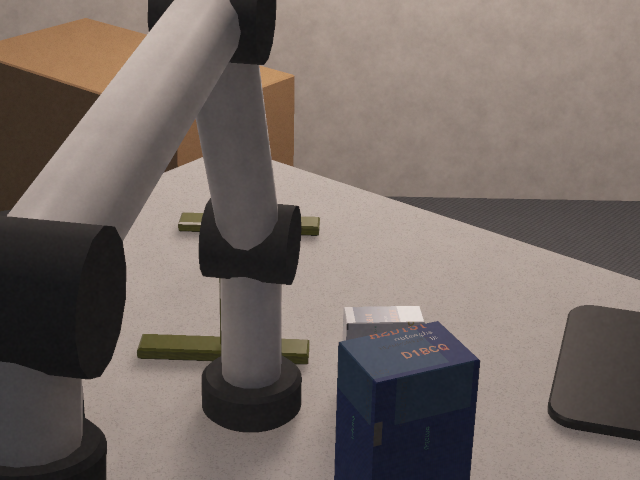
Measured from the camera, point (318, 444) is 1056 millimetres away.
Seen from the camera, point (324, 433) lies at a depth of 1071 millimetres.
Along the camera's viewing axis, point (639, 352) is 1185 millimetres out.
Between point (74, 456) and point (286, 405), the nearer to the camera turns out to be point (74, 456).
